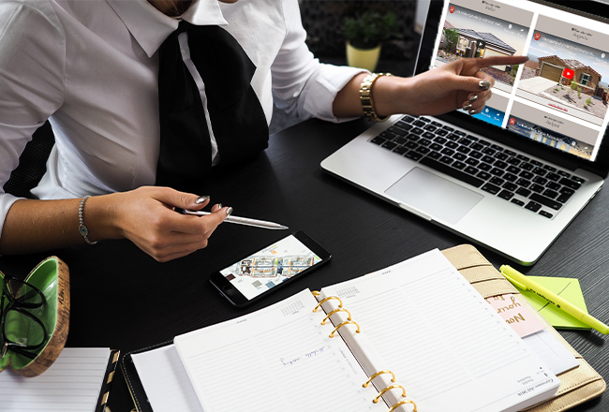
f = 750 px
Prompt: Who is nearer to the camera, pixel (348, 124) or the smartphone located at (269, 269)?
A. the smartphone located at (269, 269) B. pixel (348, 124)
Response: A

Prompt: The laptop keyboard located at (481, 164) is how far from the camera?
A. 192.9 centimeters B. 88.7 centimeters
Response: B

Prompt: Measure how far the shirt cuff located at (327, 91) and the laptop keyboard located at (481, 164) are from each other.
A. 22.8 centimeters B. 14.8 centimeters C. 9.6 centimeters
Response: A

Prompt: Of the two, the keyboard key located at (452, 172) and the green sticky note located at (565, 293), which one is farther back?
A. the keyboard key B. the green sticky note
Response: A

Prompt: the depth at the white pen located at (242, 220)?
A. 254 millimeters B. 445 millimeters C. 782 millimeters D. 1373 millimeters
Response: C

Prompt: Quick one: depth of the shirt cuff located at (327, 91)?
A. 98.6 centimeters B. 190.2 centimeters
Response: A

